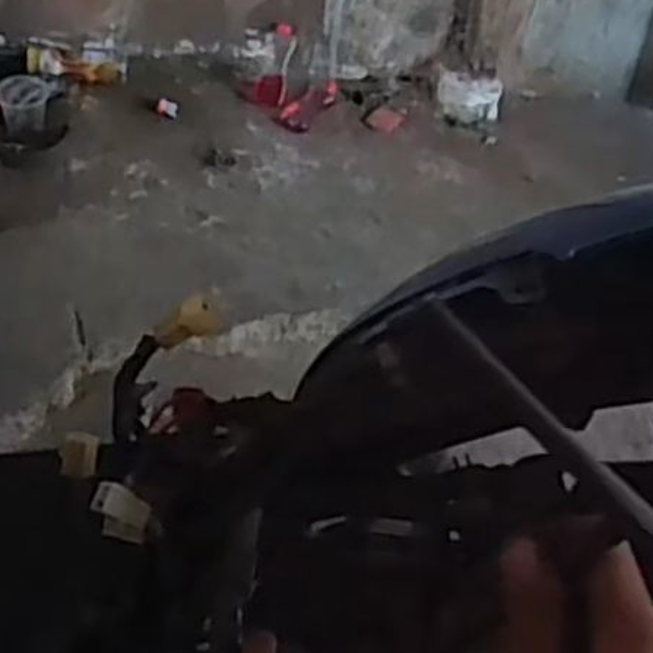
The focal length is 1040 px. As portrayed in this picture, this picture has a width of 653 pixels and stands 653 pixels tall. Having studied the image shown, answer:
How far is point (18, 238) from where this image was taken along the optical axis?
1.323m

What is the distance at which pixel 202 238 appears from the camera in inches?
54.99

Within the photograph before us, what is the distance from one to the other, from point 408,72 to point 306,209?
40.9 centimetres

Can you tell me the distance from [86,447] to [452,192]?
1.080 m

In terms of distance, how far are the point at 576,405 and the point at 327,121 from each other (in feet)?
3.834

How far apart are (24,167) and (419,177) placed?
60.4 centimetres

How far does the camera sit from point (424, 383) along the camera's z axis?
540 mm

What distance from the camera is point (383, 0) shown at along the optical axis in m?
1.641

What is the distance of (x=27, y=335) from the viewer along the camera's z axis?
4.010ft

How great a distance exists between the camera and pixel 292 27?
1643 mm

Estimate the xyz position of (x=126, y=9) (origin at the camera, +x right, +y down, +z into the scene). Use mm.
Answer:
(-310, -490, 1557)

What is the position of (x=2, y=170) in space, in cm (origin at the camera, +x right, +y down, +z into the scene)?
(-44.2, -21.3, 138.5)

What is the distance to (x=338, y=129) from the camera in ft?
5.350

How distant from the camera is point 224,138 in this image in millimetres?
1551

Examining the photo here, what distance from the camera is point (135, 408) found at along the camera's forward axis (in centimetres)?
59.4

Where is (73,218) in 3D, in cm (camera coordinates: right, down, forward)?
(-34.0, -14.6, 137.6)
